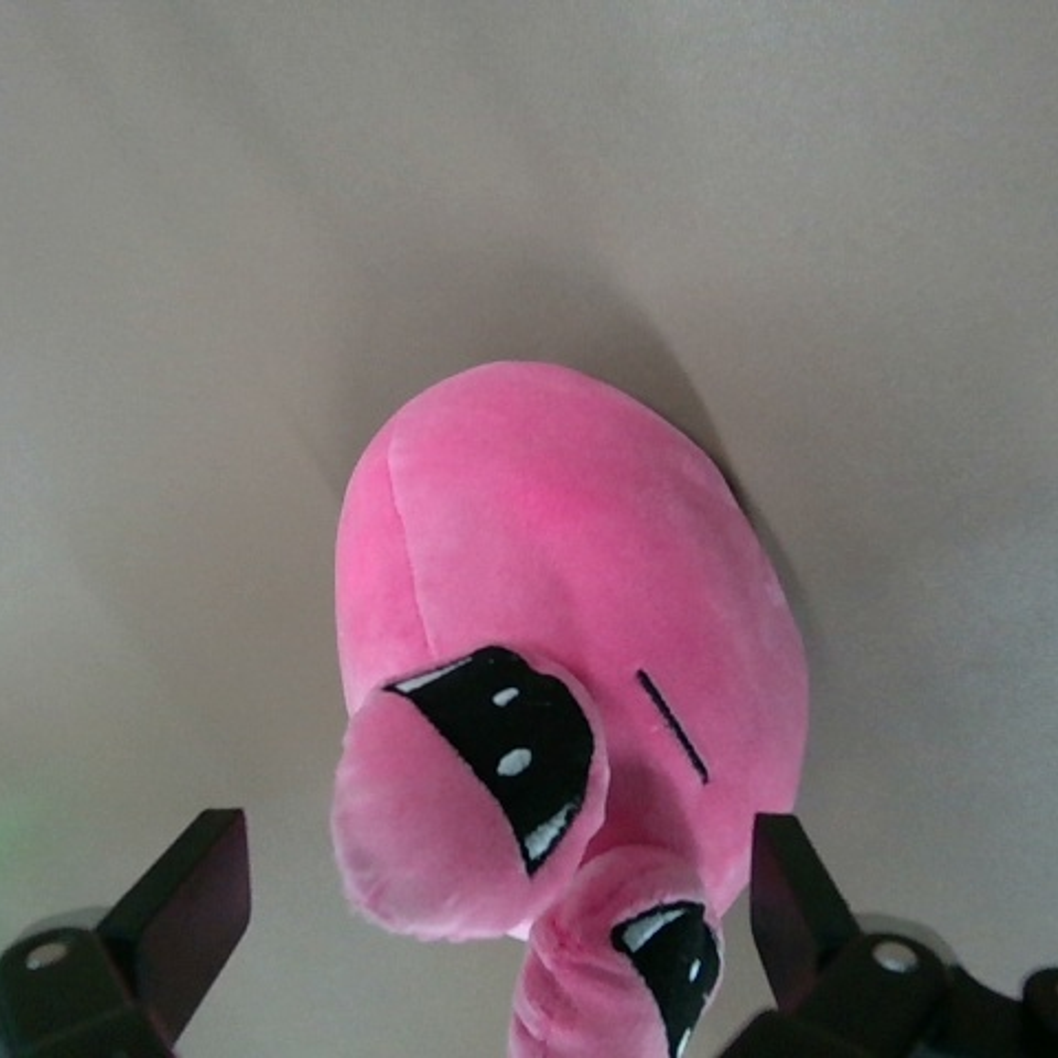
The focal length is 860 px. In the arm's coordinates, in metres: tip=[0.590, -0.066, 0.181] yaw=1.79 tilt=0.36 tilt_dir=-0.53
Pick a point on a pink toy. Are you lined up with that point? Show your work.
Pink toy: pixel (574, 666)
Going straight down, the gripper lands at: (499, 861)
Gap right in the image ≈ 0.002 m
Gap up in the image ≈ 0.015 m
Image right, in the arm's axes = (cos(yaw), sin(yaw)) = (cos(1.79), sin(1.79)) = (-0.217, 0.976)
Image up, in the arm's axes = (-sin(yaw), cos(yaw)) = (-0.976, -0.217)
Move = gap right × image right + gap up × image up = 0.002 × (-0.217, 0.976) + 0.015 × (-0.976, -0.217) = (-0.015, -0.001) m
New position = tip + move = (0.590, -0.066) + (-0.015, -0.001) = (0.575, -0.067) m
Length of the move = √((-0.015)² + (-0.001)²) = 0.015 m
Lined up (within 0.02 m)? 0.015 < 0.02, so yes
